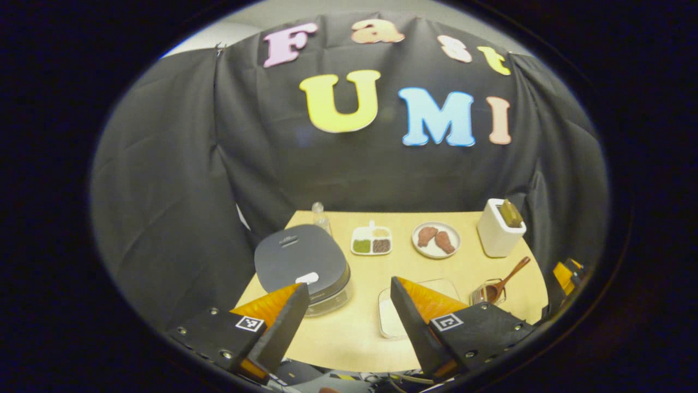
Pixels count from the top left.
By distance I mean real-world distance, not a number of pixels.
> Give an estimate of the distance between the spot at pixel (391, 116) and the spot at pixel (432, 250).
I get 66.2 cm.
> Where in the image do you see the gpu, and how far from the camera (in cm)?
No gpu in view, so I can't say.
